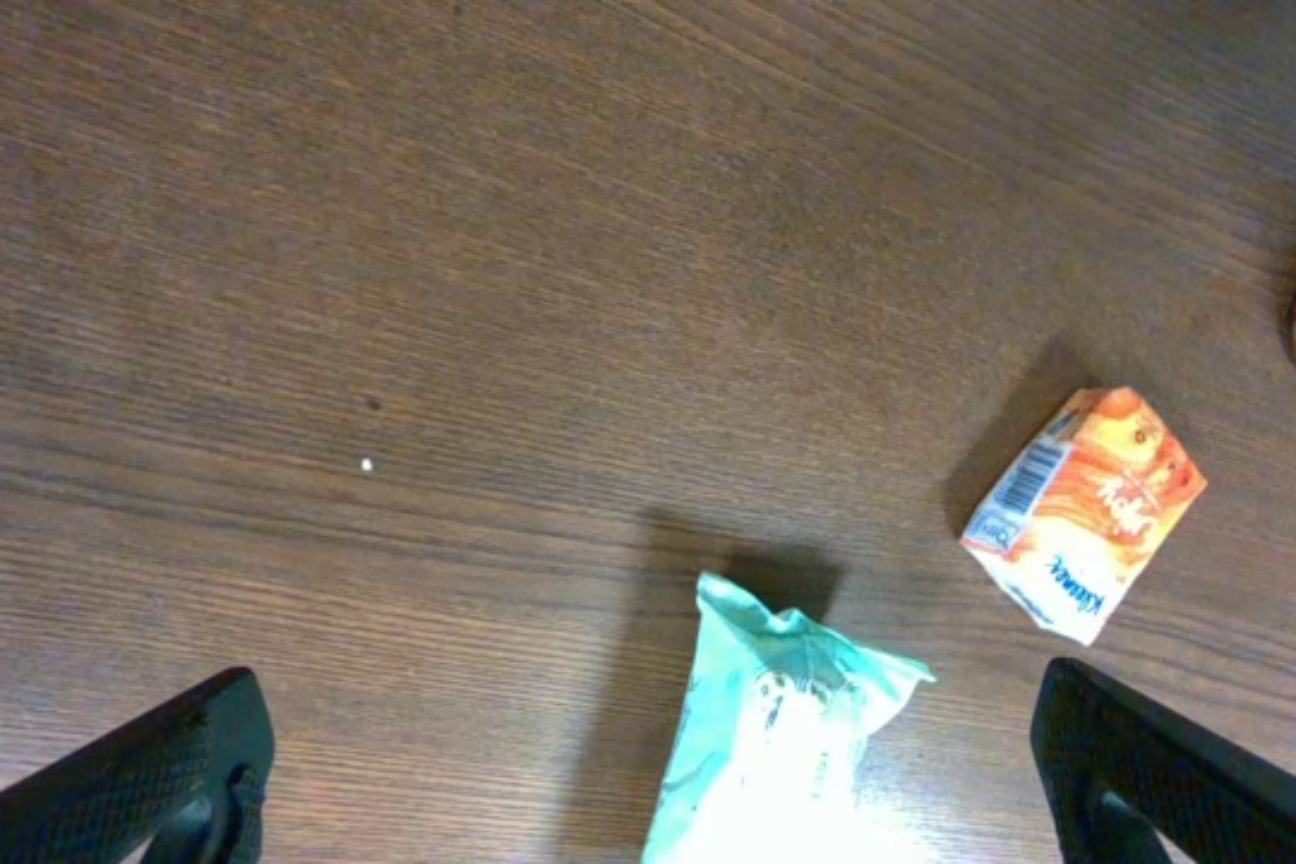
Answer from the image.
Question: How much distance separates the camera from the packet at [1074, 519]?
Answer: I'd say 256 mm.

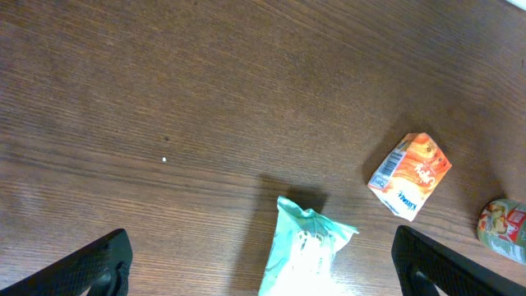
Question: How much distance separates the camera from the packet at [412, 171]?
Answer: I'd say 257 mm.

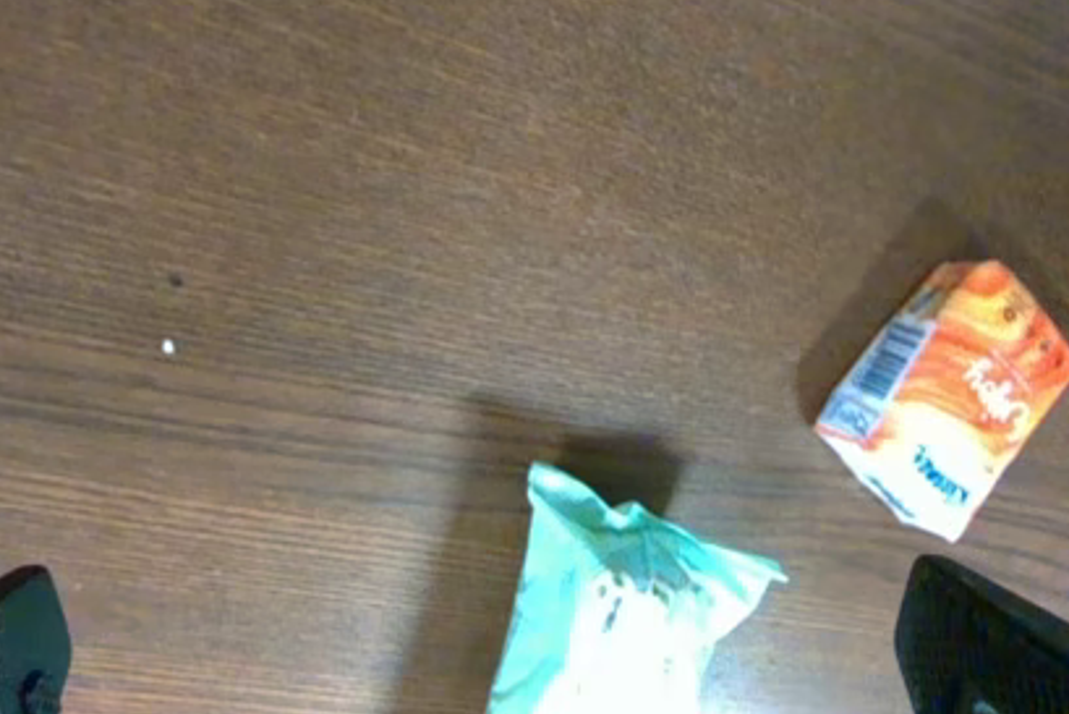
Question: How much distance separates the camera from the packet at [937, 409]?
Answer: I'd say 256 mm.

